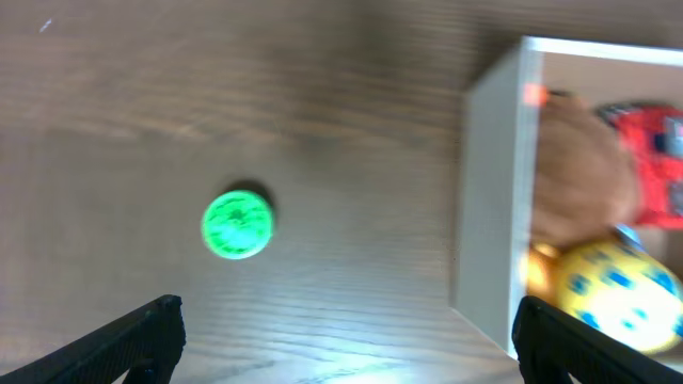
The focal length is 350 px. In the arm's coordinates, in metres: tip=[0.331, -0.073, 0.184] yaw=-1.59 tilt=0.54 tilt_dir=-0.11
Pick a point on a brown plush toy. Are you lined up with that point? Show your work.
Brown plush toy: pixel (587, 193)
Where the gripper would land: (329, 252)
Gap right in the picture ≈ 0.157 m
Gap up in the picture ≈ 0.045 m
Picture right, in the arm's axes = (cos(yaw), sin(yaw)) = (cos(-1.59), sin(-1.59)) = (-0.019, -1.000)
Picture up, in the arm's axes = (-sin(yaw), cos(yaw)) = (1.000, -0.019)
Move = gap right × picture right + gap up × picture up = 0.157 × (-0.019, -1.000) + 0.045 × (1.000, -0.019) = (0.042, -0.158) m
Target = tip + move = (0.331, -0.073) + (0.042, -0.158) = (0.373, -0.231) m
Length of the move = √(0.042² + (-0.158)²) = 0.163 m
Lined up (within 0.02 m)? 0.163 ≥ 0.02, so no
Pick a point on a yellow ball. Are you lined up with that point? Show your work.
Yellow ball: pixel (620, 291)
Where the gripper would land: (329, 252)
Gap right in the picture ≈ 0.164 m
Gap up in the picture ≈ -0.013 m
Picture right, in the arm's axes = (cos(yaw), sin(yaw)) = (cos(-1.59), sin(-1.59)) = (-0.019, -1.000)
Picture up, in the arm's axes = (-sin(yaw), cos(yaw)) = (1.000, -0.019)
Move = gap right × picture right + gap up × picture up = 0.164 × (-0.019, -1.000) + (-0.013) × (1.000, -0.019) = (-0.016, -0.164) m
Target = tip + move = (0.331, -0.073) + (-0.016, -0.164) = (0.315, -0.237) m
Length of the move = √((-0.016)² + (-0.164)²) = 0.165 m
Lined up (within 0.02 m)? 0.165 ≥ 0.02, so no
